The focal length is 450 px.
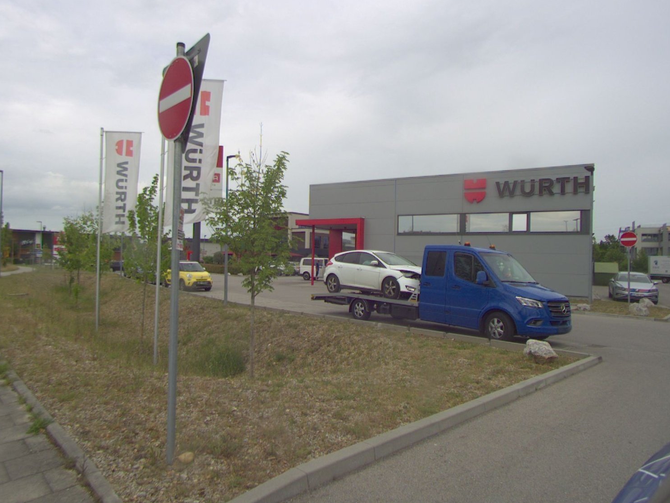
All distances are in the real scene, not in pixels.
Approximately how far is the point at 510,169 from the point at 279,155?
62.2 ft

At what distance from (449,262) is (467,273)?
0.60 meters

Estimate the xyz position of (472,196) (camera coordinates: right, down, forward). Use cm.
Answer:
(767, -301, 2602)

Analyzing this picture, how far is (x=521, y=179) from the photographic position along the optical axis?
2497cm

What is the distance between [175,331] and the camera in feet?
53.8

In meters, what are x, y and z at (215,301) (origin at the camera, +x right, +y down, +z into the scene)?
(-5.16, 2.08, 18.99)

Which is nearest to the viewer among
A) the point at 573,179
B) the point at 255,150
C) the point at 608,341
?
the point at 255,150

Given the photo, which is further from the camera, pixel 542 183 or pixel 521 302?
pixel 542 183

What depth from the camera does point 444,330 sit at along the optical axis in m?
11.3

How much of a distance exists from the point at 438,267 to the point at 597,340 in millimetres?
4050

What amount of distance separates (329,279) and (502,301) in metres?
6.24

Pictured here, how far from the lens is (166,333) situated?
16546mm

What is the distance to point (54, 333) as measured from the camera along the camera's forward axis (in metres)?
7.47

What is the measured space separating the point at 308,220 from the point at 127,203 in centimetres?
1473

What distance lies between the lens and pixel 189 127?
10.6 feet

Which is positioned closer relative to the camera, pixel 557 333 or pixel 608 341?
pixel 557 333

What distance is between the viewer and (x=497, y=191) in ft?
83.7

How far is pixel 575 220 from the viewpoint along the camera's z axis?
78.8ft

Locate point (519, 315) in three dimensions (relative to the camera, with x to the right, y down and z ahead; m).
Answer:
(4.03, 1.35, 10.25)

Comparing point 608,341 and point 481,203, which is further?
point 481,203

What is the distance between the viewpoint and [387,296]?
523 inches

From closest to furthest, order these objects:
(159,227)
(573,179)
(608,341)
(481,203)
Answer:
(608,341), (159,227), (573,179), (481,203)

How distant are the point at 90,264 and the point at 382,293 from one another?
13.6 metres
